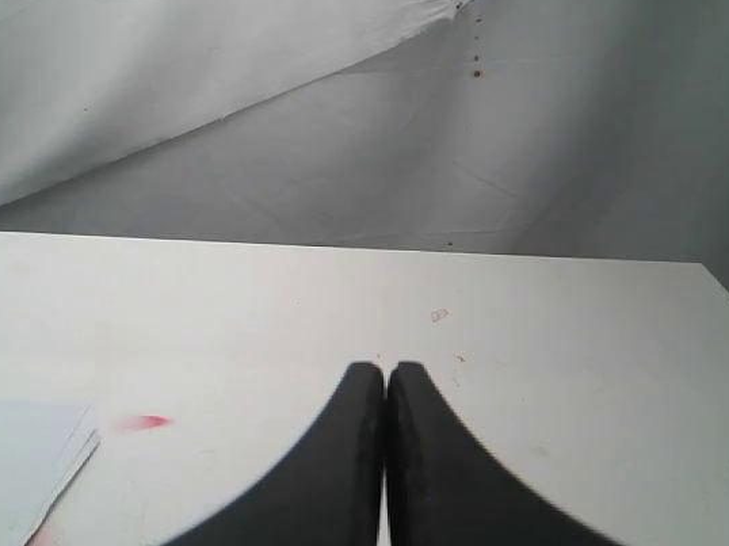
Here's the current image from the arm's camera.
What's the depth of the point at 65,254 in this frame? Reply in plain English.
From the viewpoint of this photo, the point at 65,254 is 66.3 cm away.
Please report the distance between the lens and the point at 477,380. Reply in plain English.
Along the camera's viewing axis, the point at 477,380 is 49.3 cm out.
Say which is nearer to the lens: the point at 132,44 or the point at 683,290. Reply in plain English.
Of the point at 132,44 and the point at 683,290, the one in front from the camera's view is the point at 683,290.
